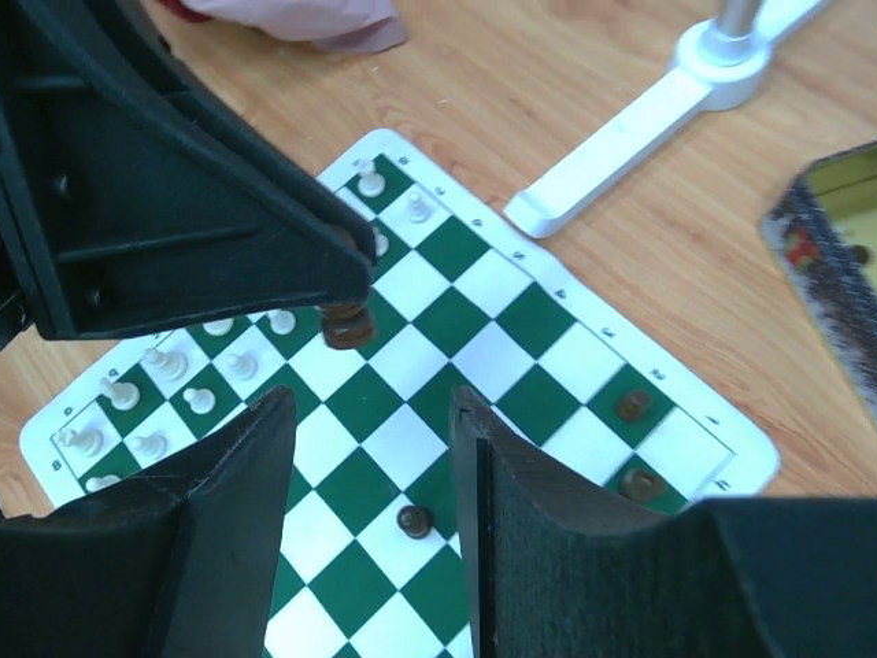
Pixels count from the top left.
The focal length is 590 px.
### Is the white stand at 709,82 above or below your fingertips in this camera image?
Above.

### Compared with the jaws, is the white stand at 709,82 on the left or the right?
Right.

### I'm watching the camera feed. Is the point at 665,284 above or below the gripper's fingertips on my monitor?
Above.

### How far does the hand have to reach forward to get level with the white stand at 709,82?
Approximately 287 millimeters.

